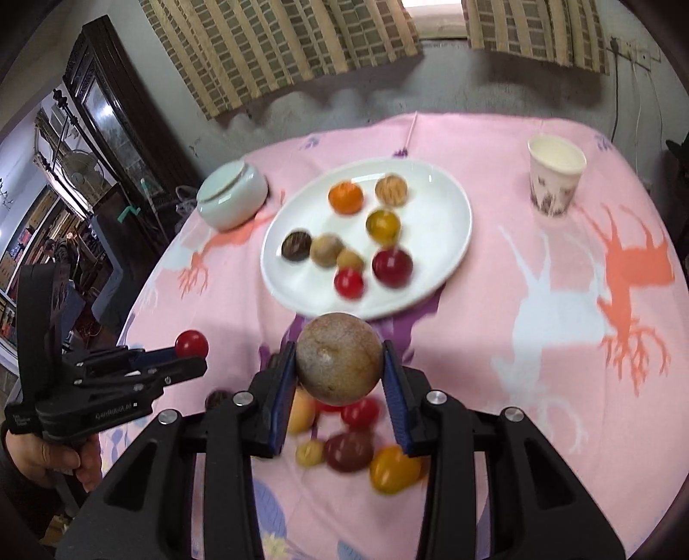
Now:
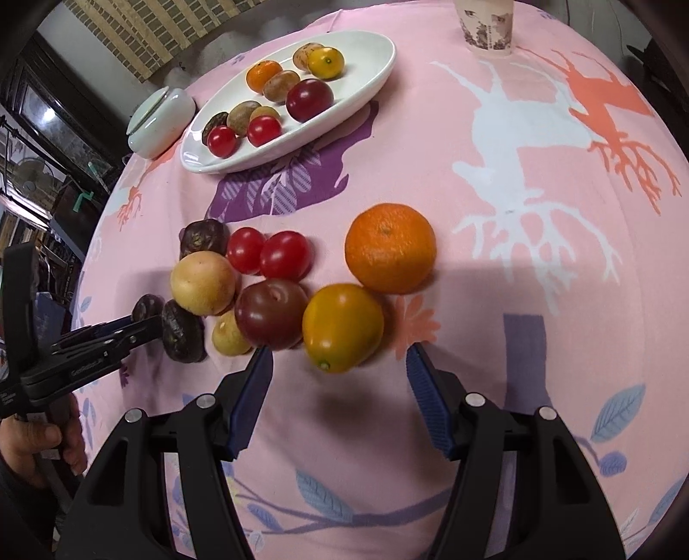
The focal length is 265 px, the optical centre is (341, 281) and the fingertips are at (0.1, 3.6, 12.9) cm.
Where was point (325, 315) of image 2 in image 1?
[386, 465]
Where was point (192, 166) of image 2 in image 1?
[273, 285]
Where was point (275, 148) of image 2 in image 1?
[358, 310]
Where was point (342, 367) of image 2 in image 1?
[392, 492]
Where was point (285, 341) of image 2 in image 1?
[351, 470]
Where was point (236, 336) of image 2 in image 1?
[316, 459]
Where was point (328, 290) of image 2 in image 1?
[392, 452]
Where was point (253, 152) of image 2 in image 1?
[337, 304]
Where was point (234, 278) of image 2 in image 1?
[314, 411]
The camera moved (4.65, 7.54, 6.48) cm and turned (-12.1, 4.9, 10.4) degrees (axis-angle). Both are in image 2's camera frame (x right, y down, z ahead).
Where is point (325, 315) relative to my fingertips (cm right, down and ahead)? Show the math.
Same point in image 1: (386, 465)
Lens distortion: too large to triangulate
Estimated depth ~ 11.2 cm
Right of the camera = (x - centre x) * depth / focal length = (325 - 341) * 11.2 / 265 = -0.7 cm
Down from the camera = (y - centre y) * depth / focal length = (315 - 281) * 11.2 / 265 = 1.4 cm
From the fingertips = (right, down, depth) - fingertips = (-0.7, 1.4, 11.2) - (0.1, 3.6, 12.9) = (-0.8, -2.2, -1.7) cm
Would closing now pinch that exact spot? no
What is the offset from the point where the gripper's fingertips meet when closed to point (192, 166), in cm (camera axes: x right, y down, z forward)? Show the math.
Same point in image 1: (273, 285)
Lens distortion: too large to triangulate
Estimated depth ~ 20.6 cm
Right of the camera ~ -14.2 cm
Down from the camera ~ -11.0 cm
From the fingertips = (right, down, depth) - fingertips = (-14.2, -11.0, 20.6) - (0.1, 3.6, 12.9) = (-14.3, -14.6, 7.7) cm
Would closing now pinch that exact spot? no
